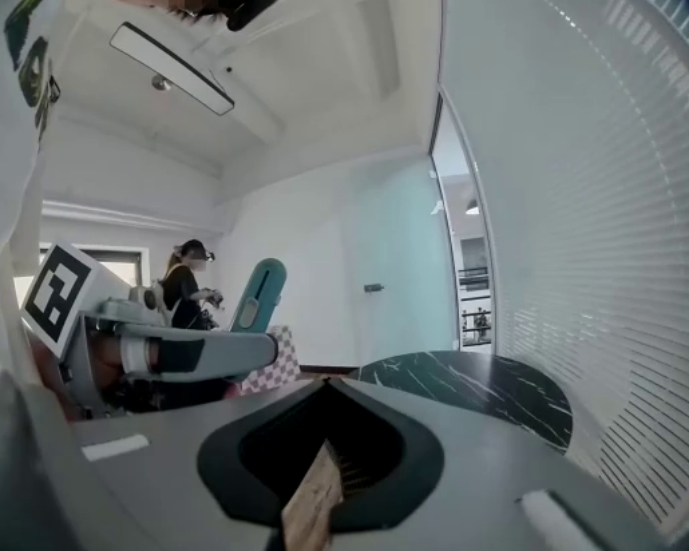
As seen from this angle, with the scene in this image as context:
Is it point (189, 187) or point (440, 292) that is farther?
point (189, 187)

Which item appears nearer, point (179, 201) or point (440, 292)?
point (440, 292)

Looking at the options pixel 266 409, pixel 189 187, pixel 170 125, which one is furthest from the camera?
pixel 189 187

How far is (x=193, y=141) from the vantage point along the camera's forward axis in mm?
2126

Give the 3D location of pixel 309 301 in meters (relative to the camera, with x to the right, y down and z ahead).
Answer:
(-0.396, 0.298, 2.273)

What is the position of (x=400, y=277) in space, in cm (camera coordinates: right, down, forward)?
(56.5, 1.9, 200.7)

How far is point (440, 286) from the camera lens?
1.913 metres

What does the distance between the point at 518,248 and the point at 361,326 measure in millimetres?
1629

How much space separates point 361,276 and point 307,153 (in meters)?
1.718

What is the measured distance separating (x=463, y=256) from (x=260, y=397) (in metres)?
4.163

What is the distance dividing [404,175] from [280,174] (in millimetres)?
1563

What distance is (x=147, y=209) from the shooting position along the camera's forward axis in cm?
168.8

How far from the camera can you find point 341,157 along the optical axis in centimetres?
221.3

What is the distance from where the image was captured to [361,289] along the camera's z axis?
211.0 cm

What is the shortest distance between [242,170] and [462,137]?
9.336 ft

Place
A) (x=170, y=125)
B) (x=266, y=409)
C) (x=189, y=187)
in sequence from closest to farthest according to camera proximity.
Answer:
(x=266, y=409)
(x=170, y=125)
(x=189, y=187)

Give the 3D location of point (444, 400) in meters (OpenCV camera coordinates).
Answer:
(0.328, 0.399, 0.557)

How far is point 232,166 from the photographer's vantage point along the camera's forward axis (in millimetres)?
2710

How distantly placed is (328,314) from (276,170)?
2.004 meters

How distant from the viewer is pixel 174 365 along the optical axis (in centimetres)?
9.1

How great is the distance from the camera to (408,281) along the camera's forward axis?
1987 millimetres

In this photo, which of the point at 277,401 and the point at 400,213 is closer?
the point at 277,401

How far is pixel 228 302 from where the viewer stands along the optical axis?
2.631m
